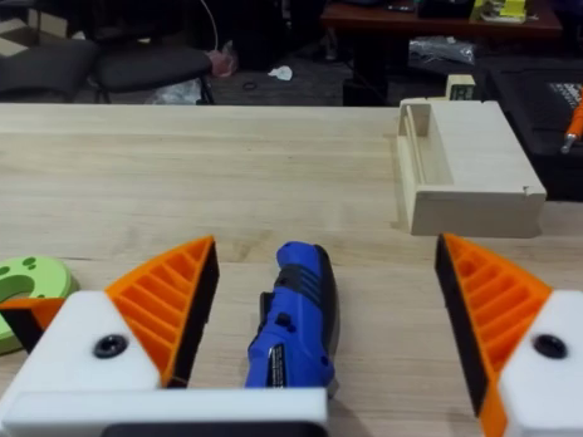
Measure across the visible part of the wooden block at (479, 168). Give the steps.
True span ≈ 13.6 cm
Opposite edges: (400, 166), (533, 170)
Span in pixels = √((533 − 400)² + (170 − 166)²) = 133 px
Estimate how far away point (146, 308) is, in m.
0.14
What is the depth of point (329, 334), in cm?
31.7
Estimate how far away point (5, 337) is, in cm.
32.6
